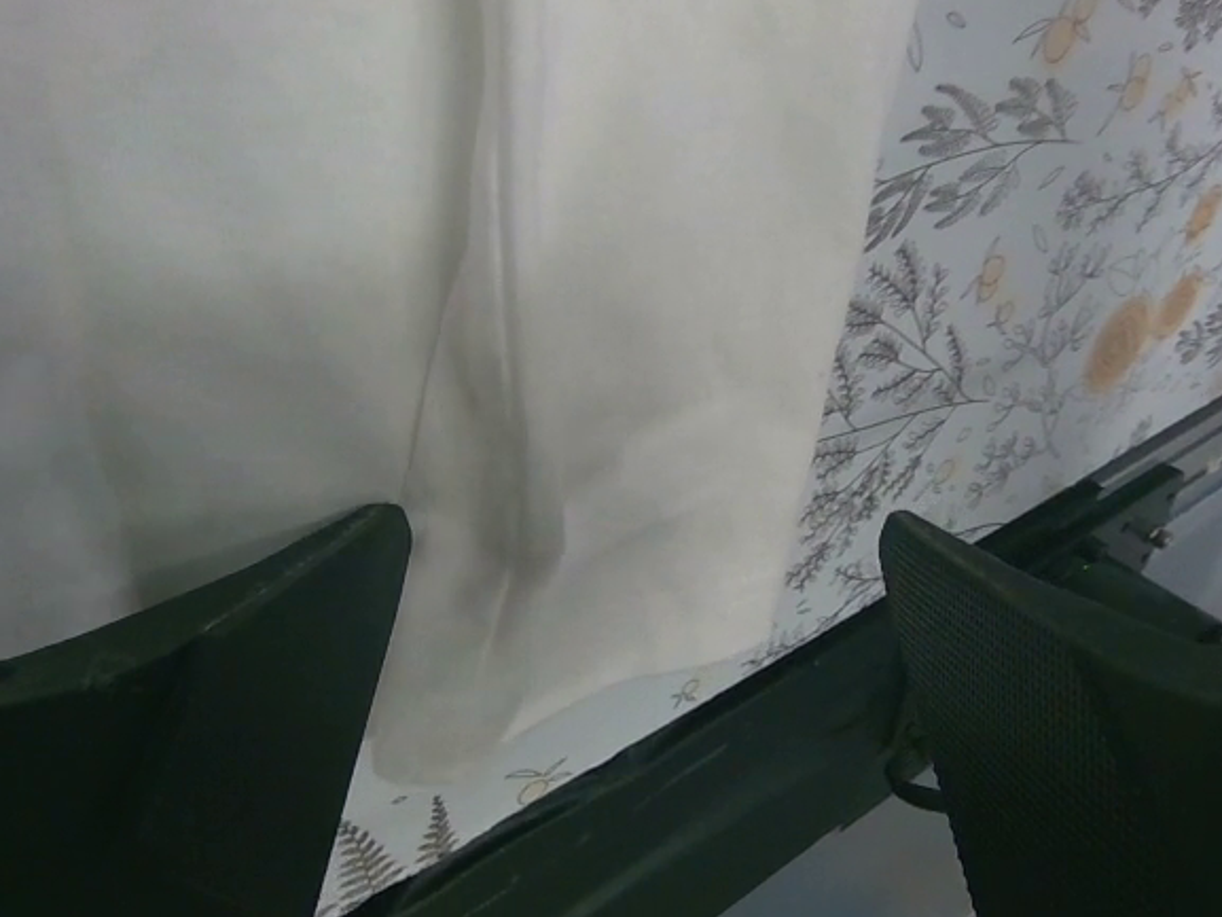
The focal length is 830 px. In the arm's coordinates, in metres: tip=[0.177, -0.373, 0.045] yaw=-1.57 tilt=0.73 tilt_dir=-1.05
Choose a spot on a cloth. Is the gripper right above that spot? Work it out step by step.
Cloth: pixel (301, 227)
Going straight down, the gripper lands at: (553, 460)
Offset right in the image ~ -0.039 m
Offset up in the image ~ 0.055 m
Image right, in the arm's axes = (cos(yaw), sin(yaw)) = (cos(-1.57), sin(-1.57)) = (0.001, -1.000)
Image up, in the arm's axes = (-sin(yaw), cos(yaw)) = (1.000, 0.001)
Move = offset right * image right + offset up * image up = -0.039 * (0.001, -1.000) + 0.055 * (1.000, 0.001) = (0.055, 0.039) m
Goal = tip + move = (0.177, -0.373) + (0.055, 0.039) = (0.232, -0.334) m
Distance to move = sqrt(0.055**2 + 0.039**2) = 0.067 m
Lined up (within 0.02 m)? 0.067 >= 0.02, so no
